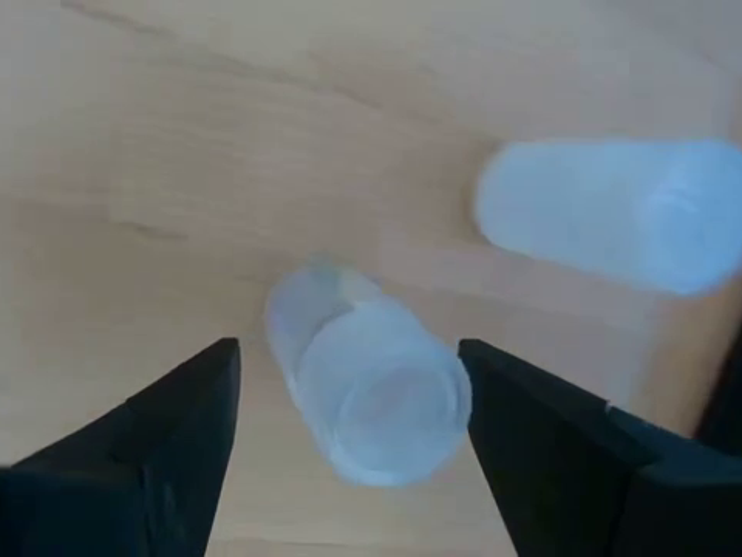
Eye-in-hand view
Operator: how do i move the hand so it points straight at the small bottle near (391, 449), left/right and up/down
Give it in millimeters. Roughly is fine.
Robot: Right: 5 millimetres, then down: 7 millimetres.
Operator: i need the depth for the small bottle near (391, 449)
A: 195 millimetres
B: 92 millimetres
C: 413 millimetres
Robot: B
